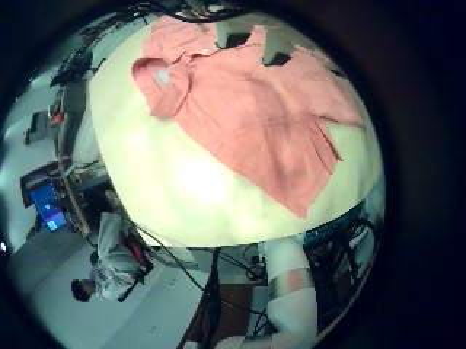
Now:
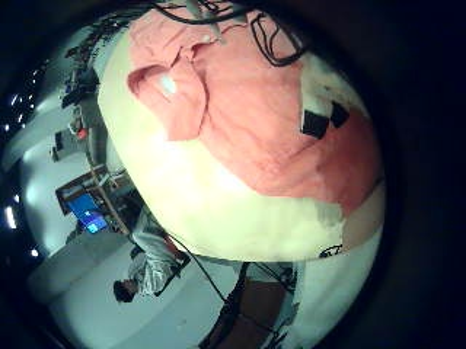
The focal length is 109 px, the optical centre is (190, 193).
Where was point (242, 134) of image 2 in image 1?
[211, 120]
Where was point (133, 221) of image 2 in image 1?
[95, 220]
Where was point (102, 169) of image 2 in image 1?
[68, 160]
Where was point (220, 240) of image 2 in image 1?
[186, 223]
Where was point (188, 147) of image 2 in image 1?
[165, 129]
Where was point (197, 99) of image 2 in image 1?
[181, 90]
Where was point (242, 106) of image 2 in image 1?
[214, 100]
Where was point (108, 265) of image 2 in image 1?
[69, 268]
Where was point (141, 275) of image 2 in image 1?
[103, 279]
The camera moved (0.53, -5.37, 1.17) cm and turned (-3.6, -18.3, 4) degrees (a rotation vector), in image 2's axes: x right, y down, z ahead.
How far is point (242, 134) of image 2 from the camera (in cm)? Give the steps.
Match in image 1: (211, 120)
Lens distortion: too large to triangulate
Depth ≈ 11.0 cm
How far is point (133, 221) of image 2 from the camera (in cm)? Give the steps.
Match in image 1: (95, 220)
Lens distortion: too large to triangulate
Depth ≈ 162.9 cm
